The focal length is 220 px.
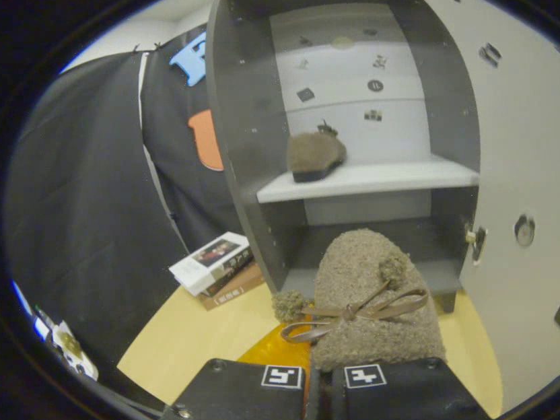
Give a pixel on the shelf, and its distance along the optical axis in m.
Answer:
[381, 179], 0.268 m

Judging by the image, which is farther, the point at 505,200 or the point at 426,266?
the point at 426,266

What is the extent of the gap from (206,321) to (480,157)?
0.699 meters

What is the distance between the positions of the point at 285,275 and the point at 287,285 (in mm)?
24

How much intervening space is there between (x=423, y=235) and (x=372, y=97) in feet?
1.255

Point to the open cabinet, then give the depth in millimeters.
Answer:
[247, 146], 325 millimeters

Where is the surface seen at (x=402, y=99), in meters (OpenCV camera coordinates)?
(0.258, -0.301, 0.387)

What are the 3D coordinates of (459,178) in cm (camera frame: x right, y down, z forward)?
(23.1, -5.6, 21.7)

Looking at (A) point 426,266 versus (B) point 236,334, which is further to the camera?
(B) point 236,334

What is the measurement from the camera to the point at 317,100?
456mm

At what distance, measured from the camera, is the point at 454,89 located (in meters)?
0.216

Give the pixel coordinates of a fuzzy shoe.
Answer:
[381, 298]

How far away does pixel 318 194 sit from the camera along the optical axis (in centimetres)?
30.3

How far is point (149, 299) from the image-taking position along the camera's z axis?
83.1 cm

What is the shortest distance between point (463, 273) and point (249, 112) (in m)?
0.466

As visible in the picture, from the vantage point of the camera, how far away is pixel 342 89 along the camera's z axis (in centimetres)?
42.6

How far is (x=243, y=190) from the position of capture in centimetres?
31.0

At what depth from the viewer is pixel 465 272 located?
244 millimetres

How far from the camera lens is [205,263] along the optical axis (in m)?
0.579

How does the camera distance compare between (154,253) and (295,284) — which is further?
(154,253)
